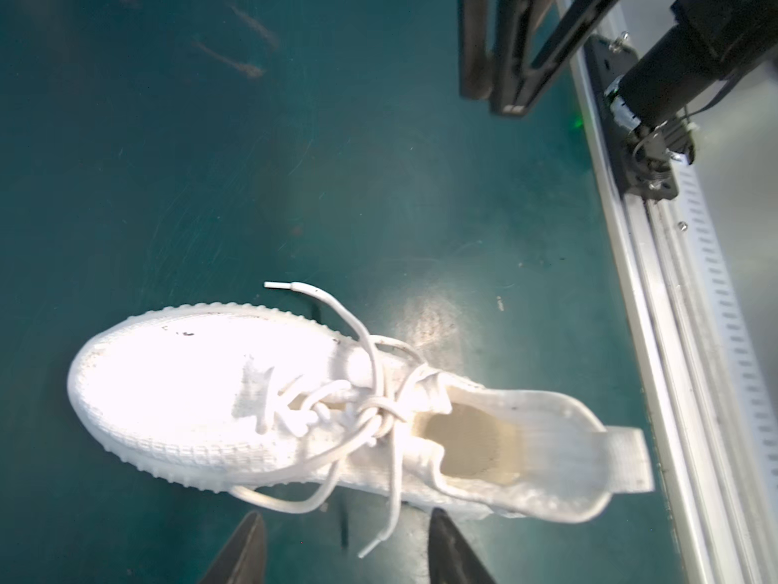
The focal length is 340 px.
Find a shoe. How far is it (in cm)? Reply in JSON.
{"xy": [236, 398], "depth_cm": 16.8}
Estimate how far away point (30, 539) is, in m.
0.16
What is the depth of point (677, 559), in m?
0.24
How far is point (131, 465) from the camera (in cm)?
17.5
